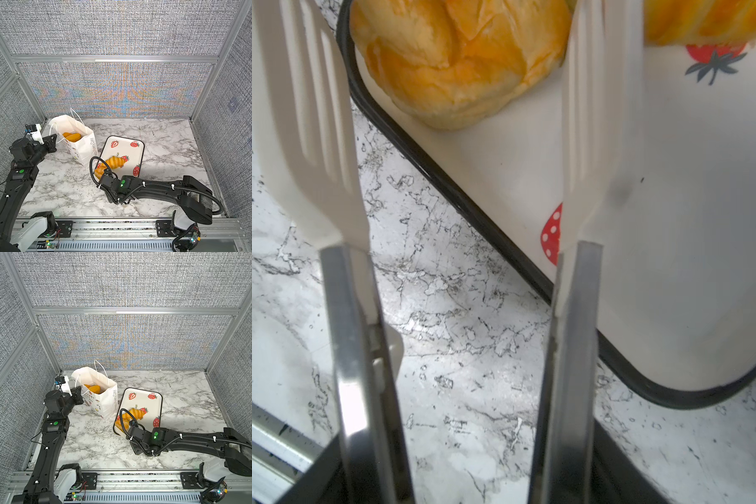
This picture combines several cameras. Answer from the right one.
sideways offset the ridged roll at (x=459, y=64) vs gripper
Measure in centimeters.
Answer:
1.3 centimeters left
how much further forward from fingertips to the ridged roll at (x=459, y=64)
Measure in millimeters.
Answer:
about 64 millimeters
